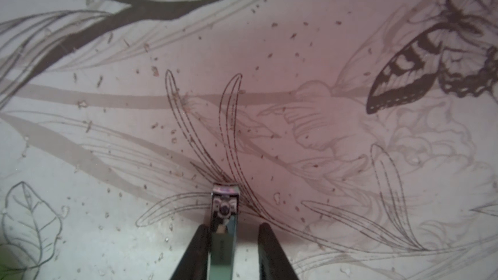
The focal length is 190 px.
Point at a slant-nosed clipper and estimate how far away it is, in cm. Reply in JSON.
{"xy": [225, 194], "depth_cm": 8.7}
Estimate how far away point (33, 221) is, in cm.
9.6
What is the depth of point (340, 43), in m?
0.085
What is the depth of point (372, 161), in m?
0.094
